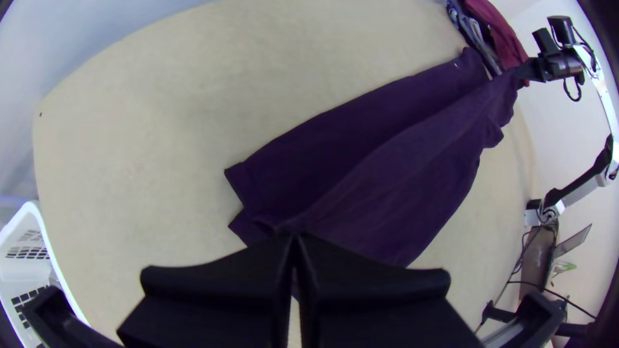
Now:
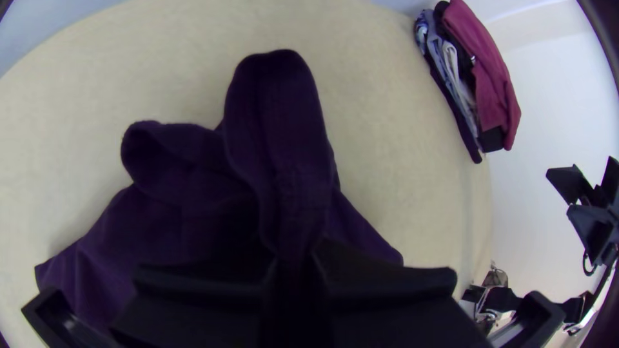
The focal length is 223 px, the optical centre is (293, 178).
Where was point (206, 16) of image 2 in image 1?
[358, 6]
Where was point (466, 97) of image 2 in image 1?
[491, 53]
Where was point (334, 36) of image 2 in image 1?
[415, 21]
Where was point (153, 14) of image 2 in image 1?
[328, 0]
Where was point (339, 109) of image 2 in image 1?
[433, 59]
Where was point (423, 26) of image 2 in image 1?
[453, 10]
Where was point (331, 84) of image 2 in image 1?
[425, 46]
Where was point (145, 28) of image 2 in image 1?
[329, 6]
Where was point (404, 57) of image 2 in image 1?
[449, 31]
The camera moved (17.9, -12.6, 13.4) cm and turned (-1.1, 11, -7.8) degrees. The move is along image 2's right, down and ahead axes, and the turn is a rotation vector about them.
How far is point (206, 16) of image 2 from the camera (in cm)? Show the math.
Match in image 1: (358, 6)
Lens distortion: too large to triangulate
Depth ≈ 16.3 cm
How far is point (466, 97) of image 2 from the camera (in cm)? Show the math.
Match in image 1: (491, 53)
Lens distortion: too large to triangulate
Depth ≈ 30.2 cm
